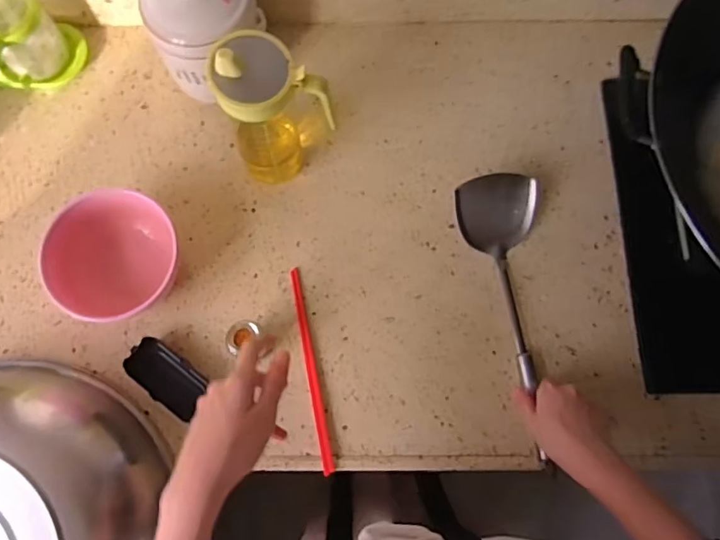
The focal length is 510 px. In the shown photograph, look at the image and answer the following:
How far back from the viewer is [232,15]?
556 millimetres

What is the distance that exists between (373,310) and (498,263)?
169 millimetres

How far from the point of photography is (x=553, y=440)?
1.657 ft

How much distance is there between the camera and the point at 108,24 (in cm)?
69.1

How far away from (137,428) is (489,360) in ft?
1.38

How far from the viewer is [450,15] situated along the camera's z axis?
2.336 feet

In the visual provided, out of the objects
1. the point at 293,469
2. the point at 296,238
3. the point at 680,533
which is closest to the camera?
the point at 680,533

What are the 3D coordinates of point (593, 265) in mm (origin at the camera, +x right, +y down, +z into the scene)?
(292, -5, 663)

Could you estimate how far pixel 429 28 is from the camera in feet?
2.34

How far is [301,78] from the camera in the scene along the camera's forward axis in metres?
0.48

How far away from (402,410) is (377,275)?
164mm

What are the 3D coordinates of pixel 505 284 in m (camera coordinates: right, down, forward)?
(0.179, 0.018, 0.642)

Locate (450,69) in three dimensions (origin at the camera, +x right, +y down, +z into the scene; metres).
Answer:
(0.124, -0.278, 0.715)

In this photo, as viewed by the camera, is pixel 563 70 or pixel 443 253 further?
pixel 563 70

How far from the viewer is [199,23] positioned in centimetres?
55.7

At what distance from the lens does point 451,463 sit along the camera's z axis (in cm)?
59.0

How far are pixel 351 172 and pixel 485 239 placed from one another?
0.19m

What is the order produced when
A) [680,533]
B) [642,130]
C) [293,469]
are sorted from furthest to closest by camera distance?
1. [293,469]
2. [642,130]
3. [680,533]

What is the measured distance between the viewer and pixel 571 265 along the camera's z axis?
2.162 feet

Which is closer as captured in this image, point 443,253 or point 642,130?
point 642,130

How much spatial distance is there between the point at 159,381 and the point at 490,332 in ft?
1.31

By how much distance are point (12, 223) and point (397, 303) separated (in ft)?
1.66
